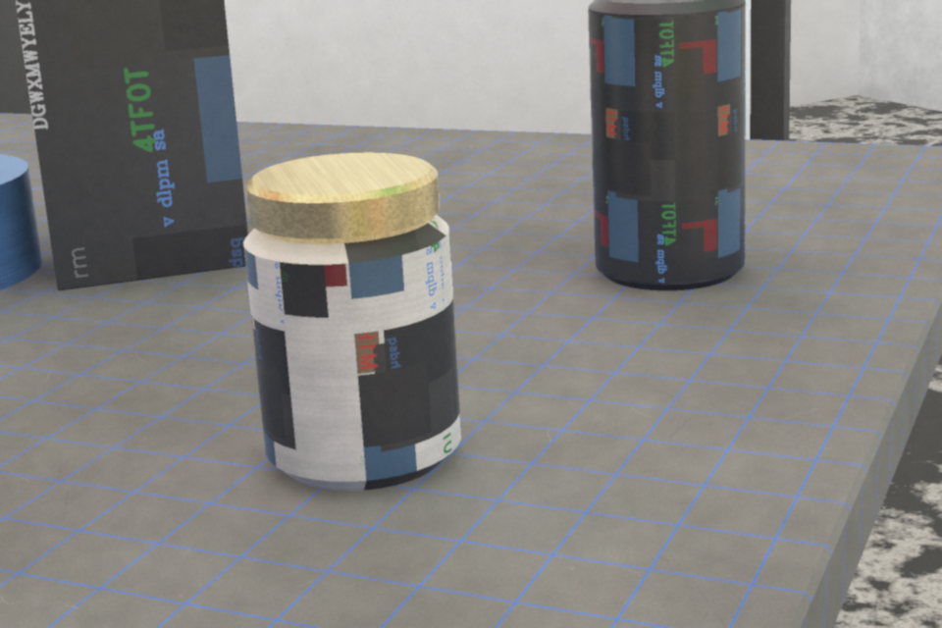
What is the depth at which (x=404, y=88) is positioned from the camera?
424.5cm

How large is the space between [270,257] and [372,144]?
0.524 m

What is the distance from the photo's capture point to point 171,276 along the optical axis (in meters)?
0.720

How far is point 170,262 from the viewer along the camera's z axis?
717mm

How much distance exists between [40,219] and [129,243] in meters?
0.151

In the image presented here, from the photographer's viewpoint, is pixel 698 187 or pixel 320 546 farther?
pixel 698 187

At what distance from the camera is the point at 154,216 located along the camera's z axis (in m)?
0.709

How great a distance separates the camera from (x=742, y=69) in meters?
0.643

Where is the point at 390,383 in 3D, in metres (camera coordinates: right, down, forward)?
(-0.025, 0.021, 0.467)

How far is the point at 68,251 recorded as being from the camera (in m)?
0.702

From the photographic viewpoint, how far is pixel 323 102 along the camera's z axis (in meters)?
4.140

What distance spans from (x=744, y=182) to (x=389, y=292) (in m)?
0.253

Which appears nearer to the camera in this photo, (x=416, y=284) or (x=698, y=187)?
(x=416, y=284)

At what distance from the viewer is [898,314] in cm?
61.4

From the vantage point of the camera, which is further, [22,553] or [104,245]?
[104,245]

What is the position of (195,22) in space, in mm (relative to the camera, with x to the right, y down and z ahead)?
(-123, -131, 688)

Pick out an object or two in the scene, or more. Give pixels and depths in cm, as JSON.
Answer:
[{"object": "jar", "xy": [352, 319], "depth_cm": 45.8}]

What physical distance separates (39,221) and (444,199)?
8.64 inches
